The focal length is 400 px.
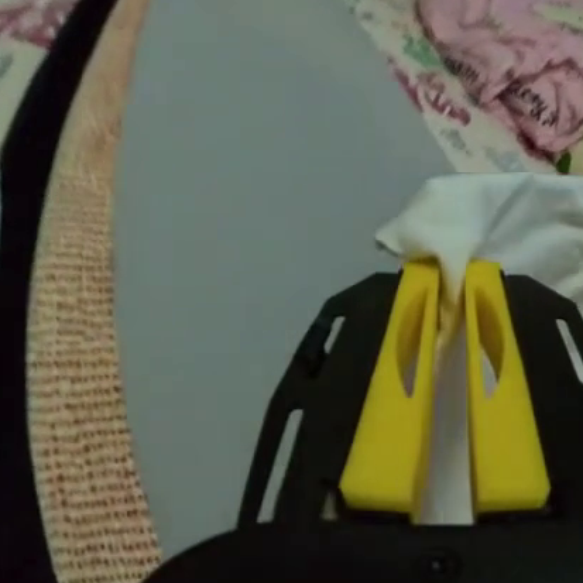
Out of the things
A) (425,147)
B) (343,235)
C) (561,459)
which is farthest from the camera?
(425,147)

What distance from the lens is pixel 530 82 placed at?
0.80 metres

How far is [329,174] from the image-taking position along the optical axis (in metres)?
0.49

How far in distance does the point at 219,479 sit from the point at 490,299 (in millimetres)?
253

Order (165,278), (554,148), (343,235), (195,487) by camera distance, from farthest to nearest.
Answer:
(554,148)
(343,235)
(165,278)
(195,487)

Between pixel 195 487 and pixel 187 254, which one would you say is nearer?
pixel 195 487

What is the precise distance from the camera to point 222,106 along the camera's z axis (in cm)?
48.6

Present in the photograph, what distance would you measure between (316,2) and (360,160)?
1.944ft

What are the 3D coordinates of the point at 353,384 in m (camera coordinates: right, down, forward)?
(0.012, 0.020, 0.082)

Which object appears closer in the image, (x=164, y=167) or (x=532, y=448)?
(x=532, y=448)

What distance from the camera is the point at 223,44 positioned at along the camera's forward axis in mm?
567

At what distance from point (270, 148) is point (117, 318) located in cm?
27.0

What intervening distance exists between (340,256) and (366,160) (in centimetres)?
18.9

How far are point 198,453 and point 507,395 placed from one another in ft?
0.86

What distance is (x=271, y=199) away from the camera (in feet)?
1.41

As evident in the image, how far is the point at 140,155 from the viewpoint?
0.40m

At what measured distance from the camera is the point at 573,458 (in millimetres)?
54

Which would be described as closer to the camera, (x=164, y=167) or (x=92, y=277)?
(x=92, y=277)

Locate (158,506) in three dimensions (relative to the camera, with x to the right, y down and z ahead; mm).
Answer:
(-102, 144, 257)

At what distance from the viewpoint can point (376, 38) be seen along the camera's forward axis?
823 mm

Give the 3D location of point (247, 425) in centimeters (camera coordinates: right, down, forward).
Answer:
(-3.8, 10.1, 30.5)

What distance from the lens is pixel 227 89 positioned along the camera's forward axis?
0.51 m

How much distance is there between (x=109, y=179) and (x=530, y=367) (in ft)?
1.34
